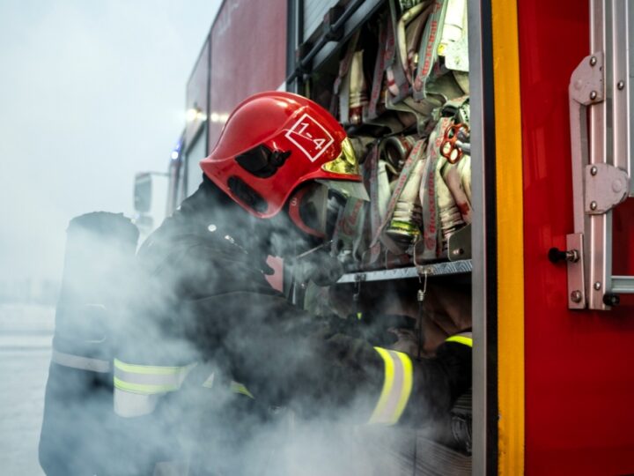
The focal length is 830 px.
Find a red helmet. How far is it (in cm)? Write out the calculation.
Position in the image: (279, 151)
Edges: (200, 163), (348, 140)
Apparent span = √((348 - 200)² + (163 - 140)²) = 150 px
Real span ≈ 33.5 cm
Distance from the camera = focal length × real span / apparent span = 830 × 33.5 / 150 = 185.4 cm
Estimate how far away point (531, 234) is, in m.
1.37
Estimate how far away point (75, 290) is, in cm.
170.4
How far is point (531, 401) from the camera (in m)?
1.35
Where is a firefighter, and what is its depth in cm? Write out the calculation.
Position in the image: (251, 324)
Edges: (232, 472), (288, 94)
Apparent span = √((288 - 232)² + (472 - 94)²) = 382 px
Real span ≈ 75.1 cm
Distance from the camera = focal length × real span / apparent span = 830 × 75.1 / 382 = 163.2 cm
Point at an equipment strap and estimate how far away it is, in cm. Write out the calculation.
Position in the image: (430, 193)
Edges: (428, 258), (442, 117)
Apparent span = √((442 - 428)² + (258 - 117)²) = 142 px
Real span ≈ 33.0 cm
Distance from the camera = focal length × real span / apparent span = 830 × 33.0 / 142 = 192.9 cm
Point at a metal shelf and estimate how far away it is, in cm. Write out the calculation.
Position in the image: (409, 271)
Edges: (337, 282), (471, 264)
Apparent span = √((471 - 337)² + (282 - 264)²) = 135 px
Real span ≈ 30.0 cm
Distance from the camera = focal length × real span / apparent span = 830 × 30.0 / 135 = 184.4 cm
